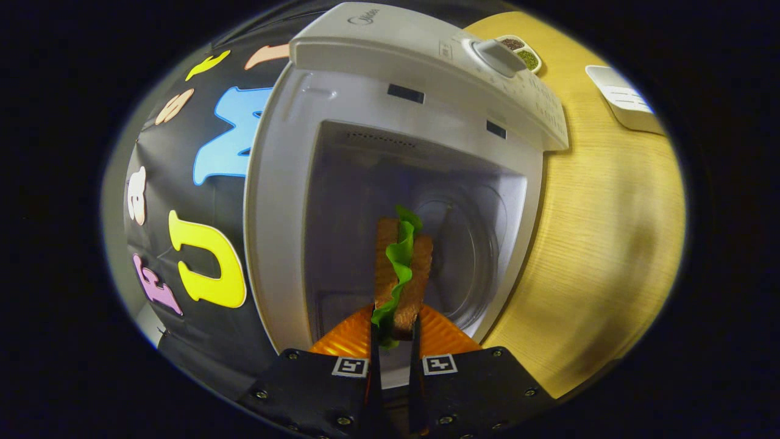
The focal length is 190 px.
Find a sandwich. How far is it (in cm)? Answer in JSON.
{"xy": [404, 246], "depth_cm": 12.1}
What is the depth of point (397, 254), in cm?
11.9
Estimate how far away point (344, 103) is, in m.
0.078
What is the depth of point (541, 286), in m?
0.157
